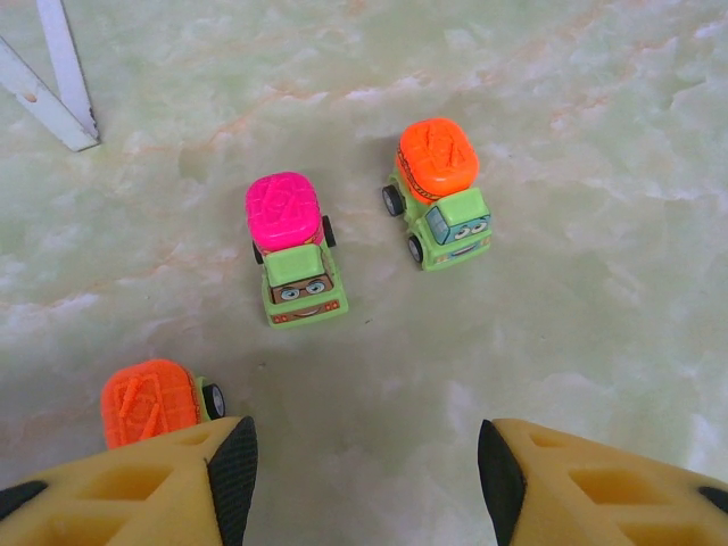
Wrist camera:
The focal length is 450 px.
**Relative to my fingertips, how far to the side is the orange-topped toy truck near column 155, row 397?**
2.5 in to the left, more or less.

**What advance is still needed to bring the fingertips level with the orange-topped toy truck near column 155, row 397?**
Estimated 1.0 in.

